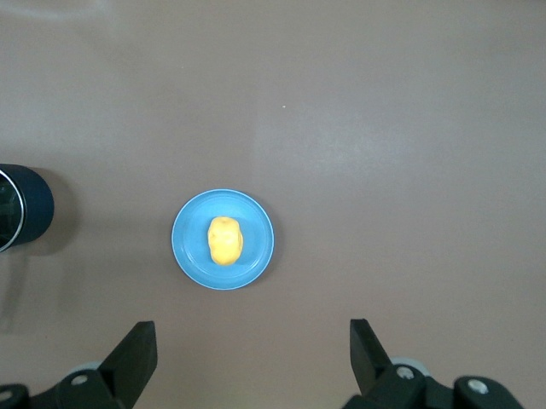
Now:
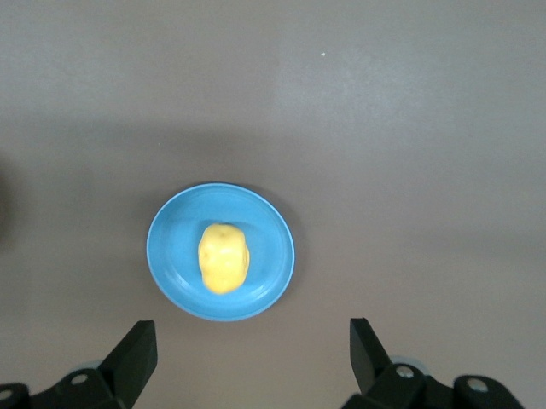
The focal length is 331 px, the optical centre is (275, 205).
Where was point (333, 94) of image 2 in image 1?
[293, 130]
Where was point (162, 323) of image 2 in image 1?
[180, 298]
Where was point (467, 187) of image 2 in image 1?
[385, 186]
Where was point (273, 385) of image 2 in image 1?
[264, 347]
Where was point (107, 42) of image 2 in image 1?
[150, 105]
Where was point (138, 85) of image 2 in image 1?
[169, 130]
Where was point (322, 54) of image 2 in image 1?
[284, 106]
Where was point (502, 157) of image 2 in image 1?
[405, 165]
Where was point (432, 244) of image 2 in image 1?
[368, 226]
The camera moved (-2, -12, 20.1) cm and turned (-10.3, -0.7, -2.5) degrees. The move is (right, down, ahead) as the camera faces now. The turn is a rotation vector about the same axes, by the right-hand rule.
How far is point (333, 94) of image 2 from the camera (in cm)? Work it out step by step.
Match in image 1: (293, 130)
Lens distortion: small
Without the rotation = (293, 130) rotated by (10.3, 0.7, 2.5) degrees = (303, 65)
Parallax in x = 303 - 333 = -30 px
Pixels from centre = 303 - 275 = 28 px
Depth = (focal length * move right - pixels from centre * move ahead) / parallax = (331 * (-2) - 28 * 20.1) / (-30) = (-662 - 562.8) / (-30) = -1224.8 / (-30) = 40.8 cm
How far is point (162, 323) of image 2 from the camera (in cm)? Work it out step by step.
Match in image 1: (180, 298)
Lens distortion: small
Without the rotation = (180, 298) rotated by (10.3, 0.7, 2.5) degrees = (185, 232)
Parallax in y = 232 - 323 = -91 px
Pixels from centre = 232 - 205 = 27 px
Depth = (focal length * move down - pixels from centre * move ahead) / parallax = (331 * (-12) - 27 * 20.1) / (-91) = (-3972 - 542.7) / (-91) = -4514.7 / (-91) = 49.6 cm
